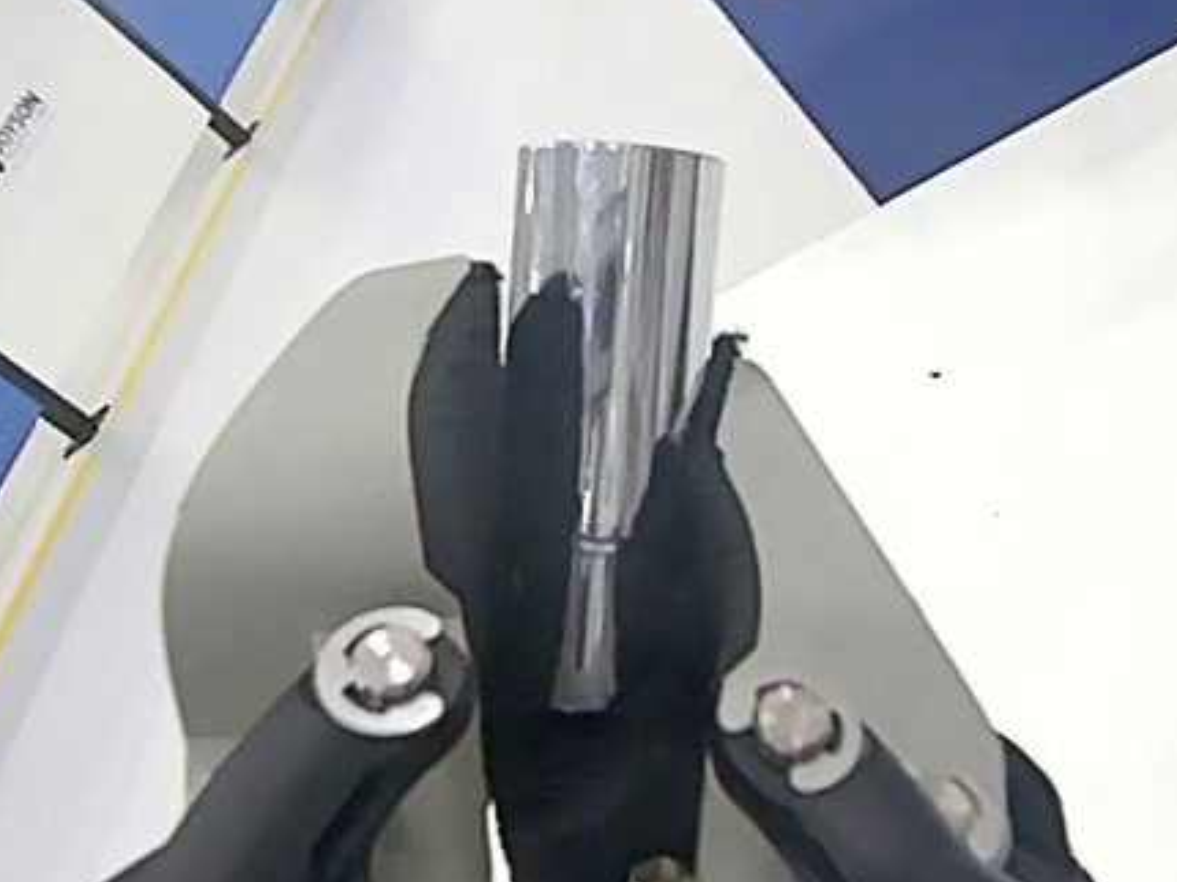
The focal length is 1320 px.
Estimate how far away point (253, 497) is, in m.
0.100
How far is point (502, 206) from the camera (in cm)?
264.2
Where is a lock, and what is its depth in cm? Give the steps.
Pixel: (614, 305)
Edge pixels: (575, 711), (620, 140)
Span in pixels = sqrt((620 - 575)**2 + (711 - 140)**2) = 573 px
Real span ~ 5.0 cm
Distance from the camera = focal length * real span / span in pixels = 1320 * 5.0 / 573 = 11.5 cm
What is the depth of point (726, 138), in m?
2.187
